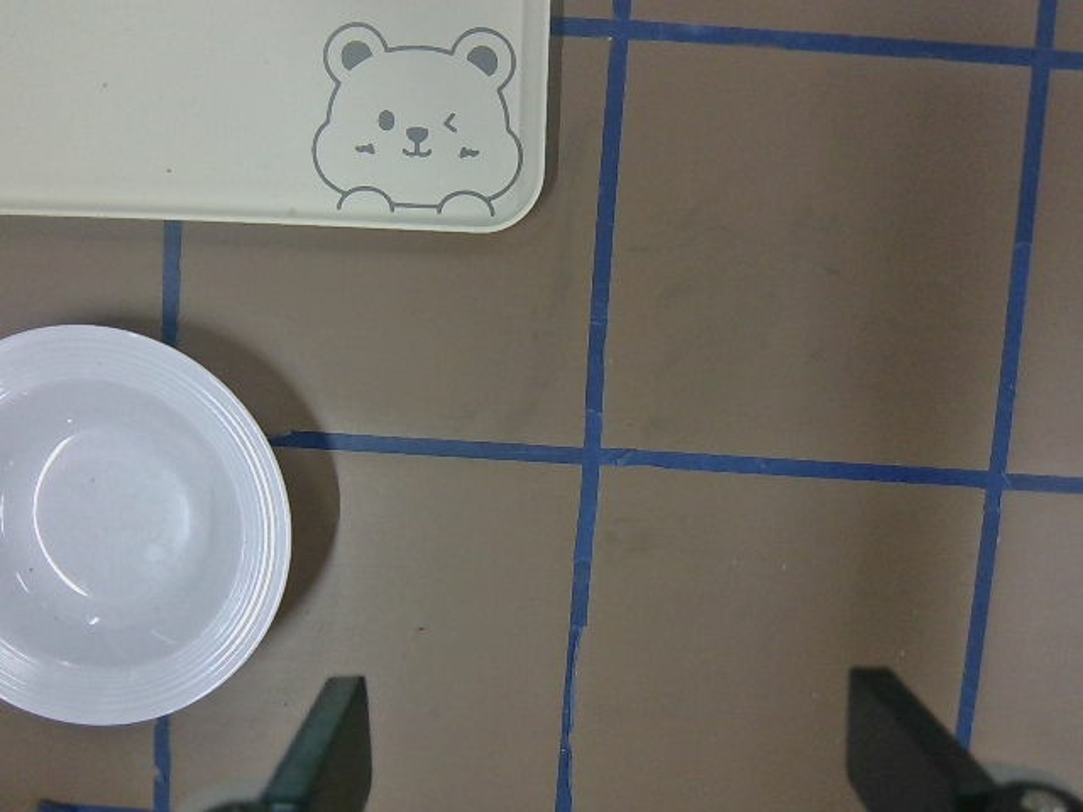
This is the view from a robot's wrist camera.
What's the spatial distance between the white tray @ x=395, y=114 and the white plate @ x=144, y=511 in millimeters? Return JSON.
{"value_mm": 268}

